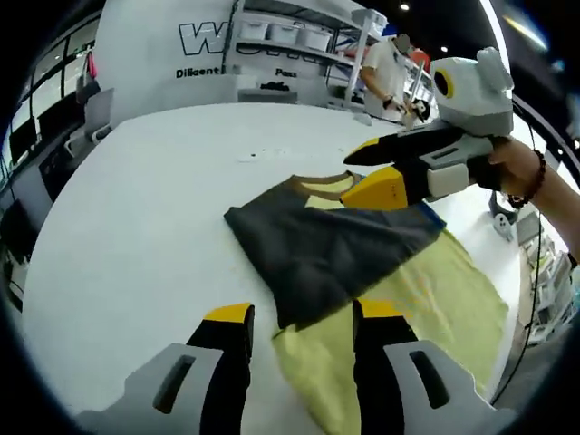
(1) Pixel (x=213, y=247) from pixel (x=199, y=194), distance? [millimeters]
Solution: Around 97mm, point to point.
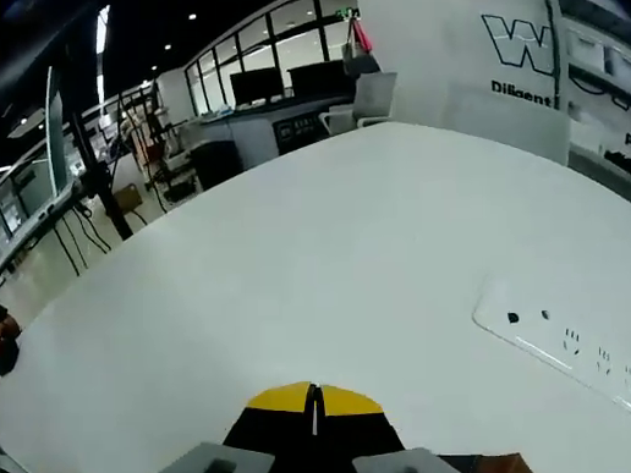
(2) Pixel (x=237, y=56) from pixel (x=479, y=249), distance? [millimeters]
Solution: Around 5245mm, point to point.
